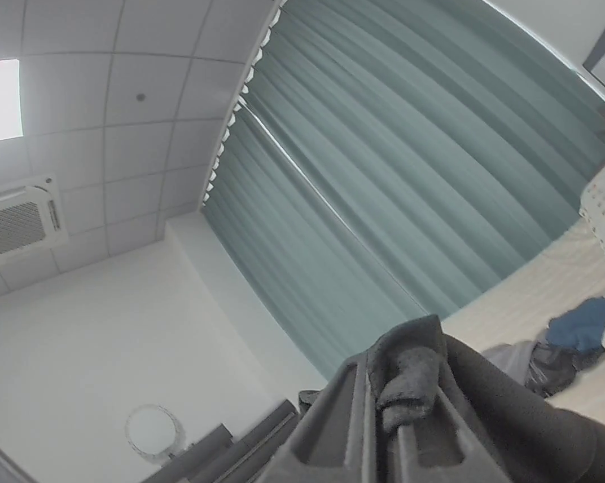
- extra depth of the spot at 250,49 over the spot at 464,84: 0.93 metres
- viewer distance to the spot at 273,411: 2.73 metres
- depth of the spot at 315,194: 2.28 metres
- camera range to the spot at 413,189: 1.70 metres
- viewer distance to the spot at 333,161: 2.06 metres
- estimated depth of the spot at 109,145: 2.16 metres
